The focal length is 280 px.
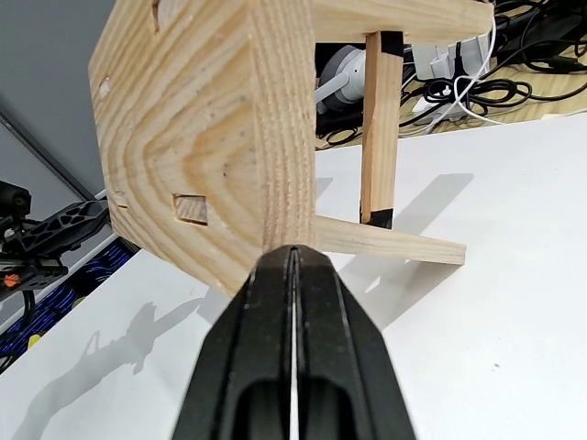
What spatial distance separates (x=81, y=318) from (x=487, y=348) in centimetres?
63.0

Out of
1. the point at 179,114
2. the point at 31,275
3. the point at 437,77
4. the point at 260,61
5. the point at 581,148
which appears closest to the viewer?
the point at 260,61

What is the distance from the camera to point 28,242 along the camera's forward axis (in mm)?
243

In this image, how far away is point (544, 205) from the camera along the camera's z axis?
26.1 cm

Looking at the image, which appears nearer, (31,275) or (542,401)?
(542,401)

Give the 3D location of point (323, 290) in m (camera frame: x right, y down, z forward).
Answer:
(0.008, 0.014, 0.072)

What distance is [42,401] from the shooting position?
1.268ft

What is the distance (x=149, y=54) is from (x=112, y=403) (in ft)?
1.199

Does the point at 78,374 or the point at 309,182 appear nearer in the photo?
the point at 309,182

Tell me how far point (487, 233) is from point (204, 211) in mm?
264

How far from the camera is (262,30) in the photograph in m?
0.098

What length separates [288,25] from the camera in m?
0.103

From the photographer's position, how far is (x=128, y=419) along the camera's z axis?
0.298 m

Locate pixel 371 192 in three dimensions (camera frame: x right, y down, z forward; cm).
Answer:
(5.0, -2.8, 17.7)

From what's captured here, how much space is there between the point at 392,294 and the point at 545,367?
0.116m

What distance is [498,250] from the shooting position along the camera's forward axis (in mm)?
250

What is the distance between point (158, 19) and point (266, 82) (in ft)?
0.312

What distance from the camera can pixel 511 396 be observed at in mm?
172

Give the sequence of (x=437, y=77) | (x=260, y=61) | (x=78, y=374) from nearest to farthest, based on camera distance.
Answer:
(x=260, y=61)
(x=78, y=374)
(x=437, y=77)

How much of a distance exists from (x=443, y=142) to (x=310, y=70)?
0.380 m

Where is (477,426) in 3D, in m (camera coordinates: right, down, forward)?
(0.113, 0.117, 0.170)

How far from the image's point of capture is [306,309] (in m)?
0.067

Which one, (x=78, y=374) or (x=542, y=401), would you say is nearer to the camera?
(x=542, y=401)
